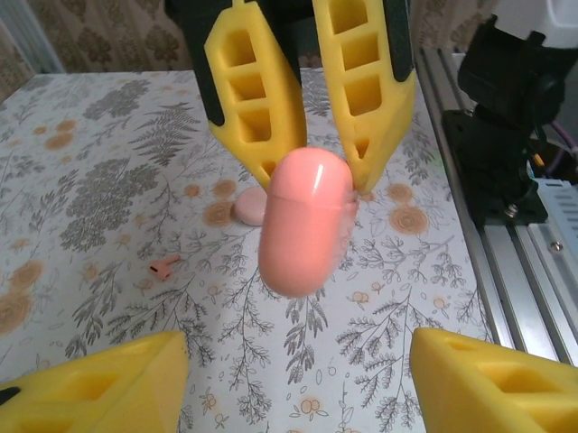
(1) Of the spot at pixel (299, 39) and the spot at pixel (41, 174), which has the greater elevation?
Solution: The spot at pixel (299, 39).
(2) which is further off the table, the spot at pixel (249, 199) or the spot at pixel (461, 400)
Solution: The spot at pixel (461, 400).
